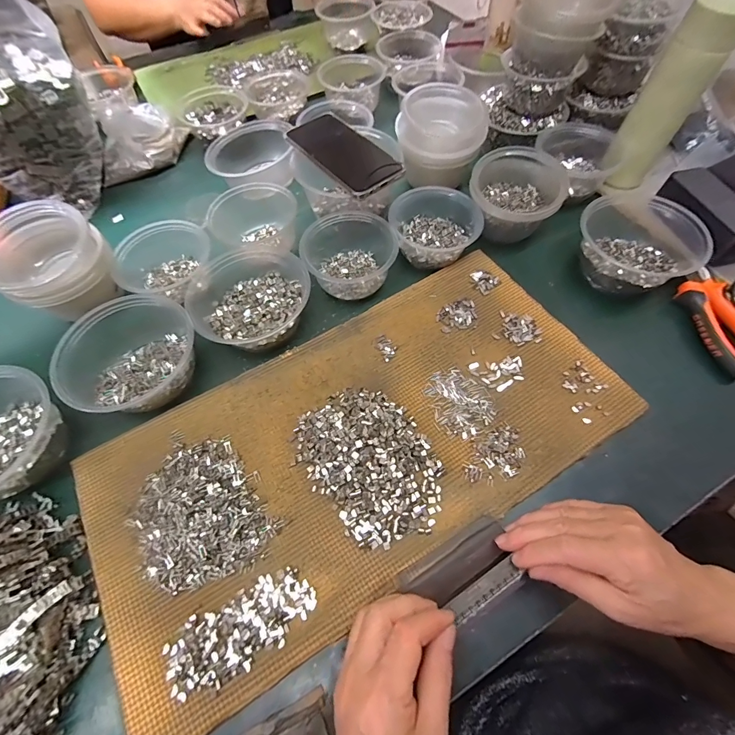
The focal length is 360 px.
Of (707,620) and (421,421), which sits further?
(421,421)

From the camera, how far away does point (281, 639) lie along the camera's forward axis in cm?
28.6

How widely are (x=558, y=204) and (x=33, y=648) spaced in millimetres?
666

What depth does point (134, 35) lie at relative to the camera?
784mm

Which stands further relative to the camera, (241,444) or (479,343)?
(479,343)

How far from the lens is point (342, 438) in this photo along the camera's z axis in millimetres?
354

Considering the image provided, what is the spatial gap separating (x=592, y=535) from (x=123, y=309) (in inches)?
18.72

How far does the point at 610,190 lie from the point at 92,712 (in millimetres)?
816

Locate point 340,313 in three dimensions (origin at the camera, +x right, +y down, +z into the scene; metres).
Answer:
(-0.034, -0.068, 0.458)

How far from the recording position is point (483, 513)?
0.330 metres

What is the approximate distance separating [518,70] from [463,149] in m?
0.127

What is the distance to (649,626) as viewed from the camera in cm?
24.8

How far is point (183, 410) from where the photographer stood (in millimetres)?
386

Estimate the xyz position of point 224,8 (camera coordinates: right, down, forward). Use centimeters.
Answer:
(-28.3, -71.0, 71.9)

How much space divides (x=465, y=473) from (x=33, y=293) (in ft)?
1.584

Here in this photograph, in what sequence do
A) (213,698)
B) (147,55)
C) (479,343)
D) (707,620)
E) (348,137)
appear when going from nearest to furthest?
(707,620) → (213,698) → (479,343) → (348,137) → (147,55)

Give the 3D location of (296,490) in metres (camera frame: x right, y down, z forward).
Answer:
(-0.067, 0.117, 0.345)

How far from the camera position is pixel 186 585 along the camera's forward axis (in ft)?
1.003

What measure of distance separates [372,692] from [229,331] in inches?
13.50

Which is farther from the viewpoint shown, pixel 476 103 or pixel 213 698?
pixel 476 103

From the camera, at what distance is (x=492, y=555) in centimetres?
30.9

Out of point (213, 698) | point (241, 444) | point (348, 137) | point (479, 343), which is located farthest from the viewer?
point (348, 137)

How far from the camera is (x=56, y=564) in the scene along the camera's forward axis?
30.8cm
